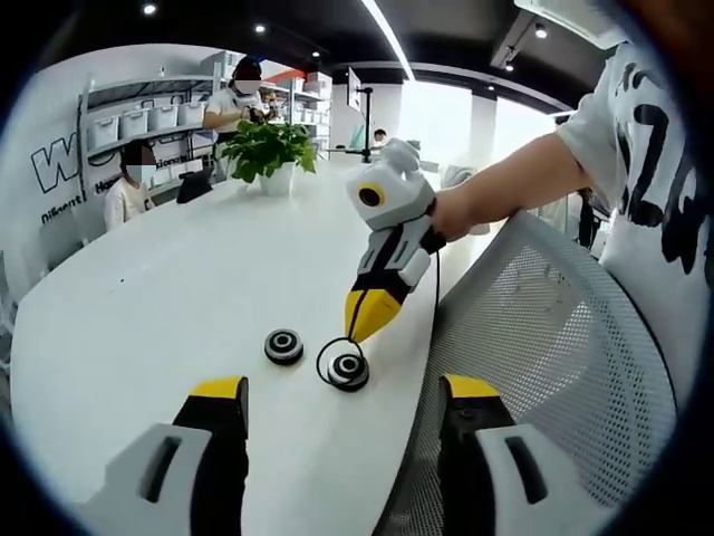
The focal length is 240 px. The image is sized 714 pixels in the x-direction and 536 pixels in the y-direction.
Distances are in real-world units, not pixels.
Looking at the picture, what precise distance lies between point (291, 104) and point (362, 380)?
12.170ft

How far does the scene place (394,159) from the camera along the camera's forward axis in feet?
0.678

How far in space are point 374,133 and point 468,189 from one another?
4.770 m

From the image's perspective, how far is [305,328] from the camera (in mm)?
289

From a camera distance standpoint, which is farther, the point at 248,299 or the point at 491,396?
the point at 248,299

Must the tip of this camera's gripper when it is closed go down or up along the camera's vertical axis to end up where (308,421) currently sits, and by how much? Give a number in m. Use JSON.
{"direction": "down", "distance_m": 0.080}

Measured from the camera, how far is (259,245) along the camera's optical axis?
480mm

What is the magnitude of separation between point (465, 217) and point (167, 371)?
0.409 metres

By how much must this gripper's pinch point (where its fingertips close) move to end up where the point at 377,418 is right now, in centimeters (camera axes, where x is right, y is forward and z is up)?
(1.9, 7.9, -8.0)

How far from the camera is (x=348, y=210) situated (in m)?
0.689

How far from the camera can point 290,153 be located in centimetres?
74.1

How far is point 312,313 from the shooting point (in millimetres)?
315

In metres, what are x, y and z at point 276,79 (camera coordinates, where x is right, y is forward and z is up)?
(-1.300, 2.802, 3.215)

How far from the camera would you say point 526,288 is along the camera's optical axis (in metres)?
0.206

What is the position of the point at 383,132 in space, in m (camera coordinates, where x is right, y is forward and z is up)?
(0.568, 4.035, 2.756)

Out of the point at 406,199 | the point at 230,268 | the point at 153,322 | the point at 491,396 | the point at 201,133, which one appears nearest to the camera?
the point at 491,396

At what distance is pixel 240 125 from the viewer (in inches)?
26.11

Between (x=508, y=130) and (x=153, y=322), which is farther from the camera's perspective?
(x=508, y=130)

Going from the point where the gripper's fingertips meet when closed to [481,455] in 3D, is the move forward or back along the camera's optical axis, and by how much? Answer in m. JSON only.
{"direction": "back", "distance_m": 0.069}

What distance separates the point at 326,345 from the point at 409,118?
5.271 metres

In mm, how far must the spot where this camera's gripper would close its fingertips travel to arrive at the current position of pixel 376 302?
84

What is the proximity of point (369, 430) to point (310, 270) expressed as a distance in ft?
0.922

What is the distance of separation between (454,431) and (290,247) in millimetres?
457

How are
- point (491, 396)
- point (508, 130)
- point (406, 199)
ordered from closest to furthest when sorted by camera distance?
point (491, 396) < point (406, 199) < point (508, 130)

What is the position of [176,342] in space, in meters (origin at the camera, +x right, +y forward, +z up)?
(-0.237, 0.241, -0.093)

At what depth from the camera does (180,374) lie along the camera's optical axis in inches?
8.00

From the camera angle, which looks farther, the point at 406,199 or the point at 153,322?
the point at 153,322
